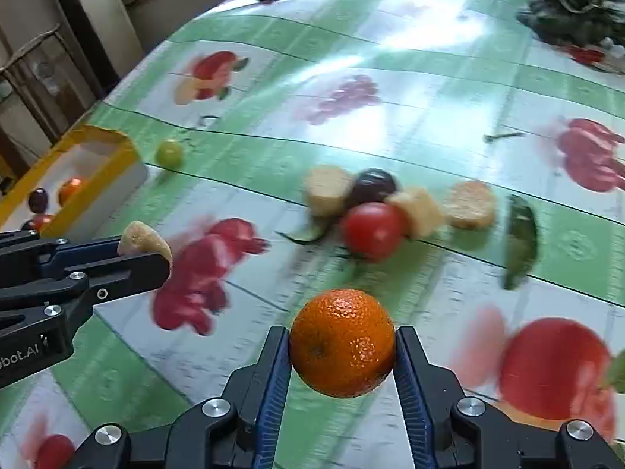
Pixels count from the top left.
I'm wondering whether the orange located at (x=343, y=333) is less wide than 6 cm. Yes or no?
Yes

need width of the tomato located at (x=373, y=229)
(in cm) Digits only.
3.1

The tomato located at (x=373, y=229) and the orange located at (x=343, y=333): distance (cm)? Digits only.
8.5

